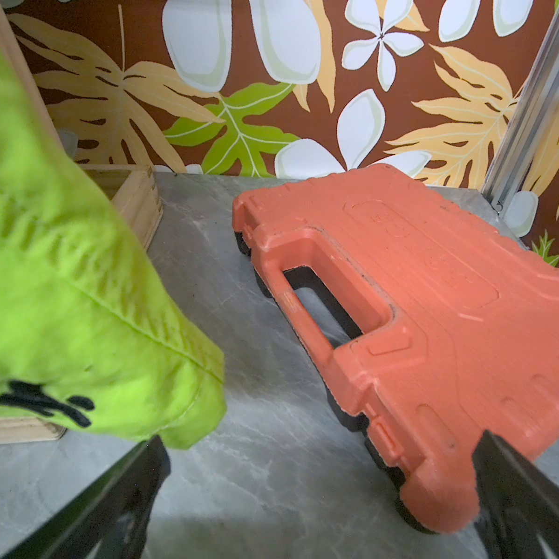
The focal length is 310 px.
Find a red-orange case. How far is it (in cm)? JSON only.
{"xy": [492, 346], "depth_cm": 17.8}
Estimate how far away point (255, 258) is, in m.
0.247
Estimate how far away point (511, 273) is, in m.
0.226
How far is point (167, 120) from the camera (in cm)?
42.7
